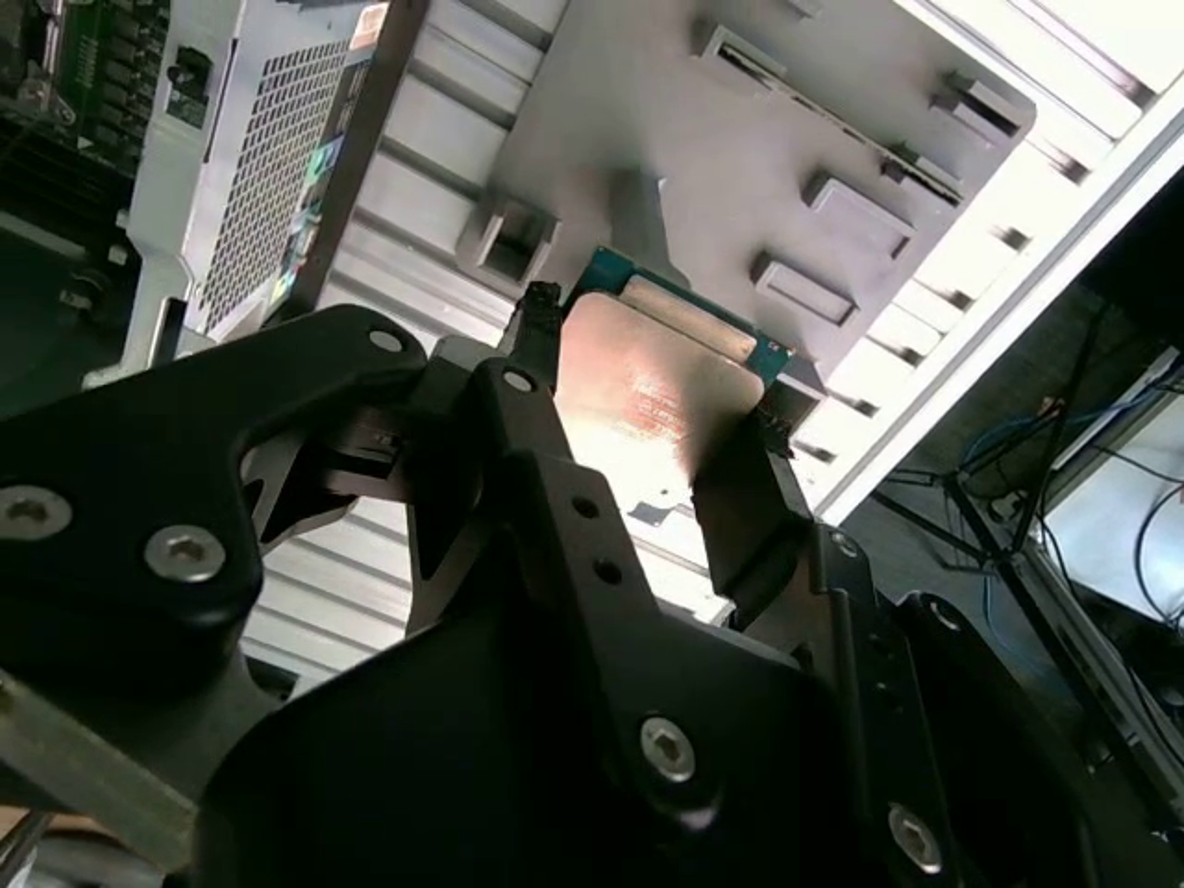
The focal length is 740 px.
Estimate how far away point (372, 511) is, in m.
0.50
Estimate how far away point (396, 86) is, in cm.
33.5
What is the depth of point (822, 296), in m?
0.39
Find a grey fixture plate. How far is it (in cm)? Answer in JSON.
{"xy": [622, 97], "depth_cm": 34.6}
